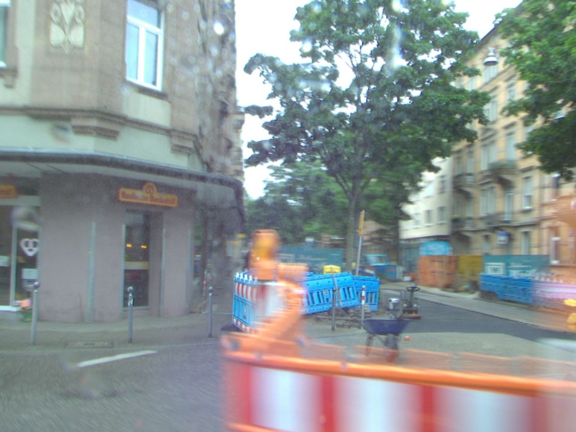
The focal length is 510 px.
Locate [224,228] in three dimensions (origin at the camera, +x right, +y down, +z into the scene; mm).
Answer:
(-3694, 714, 29603)

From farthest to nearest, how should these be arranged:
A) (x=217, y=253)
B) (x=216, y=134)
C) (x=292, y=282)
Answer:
1. (x=217, y=253)
2. (x=216, y=134)
3. (x=292, y=282)

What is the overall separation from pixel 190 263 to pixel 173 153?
2575mm

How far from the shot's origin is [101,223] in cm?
1057

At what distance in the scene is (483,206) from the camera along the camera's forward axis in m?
41.4

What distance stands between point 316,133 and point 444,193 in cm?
3590

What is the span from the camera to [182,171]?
10655mm

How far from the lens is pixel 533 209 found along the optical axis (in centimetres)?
3382

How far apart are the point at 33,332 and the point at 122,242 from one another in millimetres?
3223

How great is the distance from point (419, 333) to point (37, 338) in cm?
827

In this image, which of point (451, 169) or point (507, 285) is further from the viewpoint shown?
point (451, 169)

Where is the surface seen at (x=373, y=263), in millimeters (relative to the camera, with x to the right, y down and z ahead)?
(8820, 4798, 53247)

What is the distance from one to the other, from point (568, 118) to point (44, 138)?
19898 mm

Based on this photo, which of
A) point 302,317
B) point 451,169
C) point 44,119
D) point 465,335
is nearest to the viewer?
point 302,317

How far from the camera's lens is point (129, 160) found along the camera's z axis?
11.3 metres

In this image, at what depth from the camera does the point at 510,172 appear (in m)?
36.1

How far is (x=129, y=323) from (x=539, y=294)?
16.5 meters

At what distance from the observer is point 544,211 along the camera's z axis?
32504mm

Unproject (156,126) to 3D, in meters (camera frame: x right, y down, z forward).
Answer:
(-3.01, -1.96, 11.73)

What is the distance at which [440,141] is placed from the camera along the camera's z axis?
63.5ft

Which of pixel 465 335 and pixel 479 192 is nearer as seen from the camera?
pixel 465 335

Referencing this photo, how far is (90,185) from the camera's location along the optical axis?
10469mm

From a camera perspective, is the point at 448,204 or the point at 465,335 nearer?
the point at 465,335
